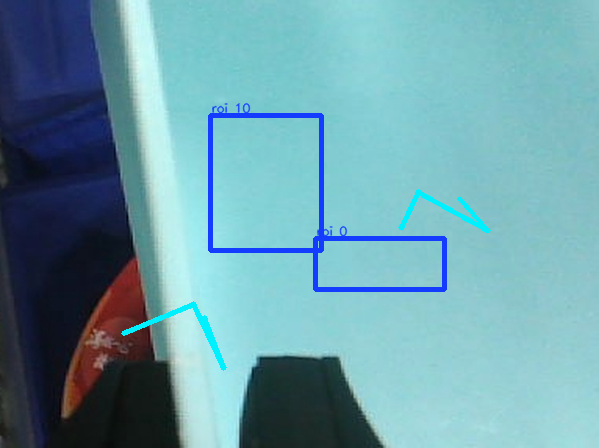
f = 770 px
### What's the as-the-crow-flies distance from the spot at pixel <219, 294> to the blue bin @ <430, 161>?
About 0.074 m.

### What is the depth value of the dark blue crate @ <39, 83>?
Roughly 0.443 m.

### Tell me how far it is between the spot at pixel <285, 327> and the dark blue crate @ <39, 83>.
They're about 0.298 m apart.

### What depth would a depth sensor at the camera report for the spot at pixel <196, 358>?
0.101 m or so.

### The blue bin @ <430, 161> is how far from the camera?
Close to 0.233 m.

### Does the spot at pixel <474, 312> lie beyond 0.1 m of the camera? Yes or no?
Yes.

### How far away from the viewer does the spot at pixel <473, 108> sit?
About 0.243 m from the camera.

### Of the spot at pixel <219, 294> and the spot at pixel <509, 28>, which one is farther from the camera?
The spot at pixel <509, 28> sits farther back.

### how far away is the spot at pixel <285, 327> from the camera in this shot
Depth: 0.210 m.

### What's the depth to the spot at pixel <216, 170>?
Maybe 0.223 m.

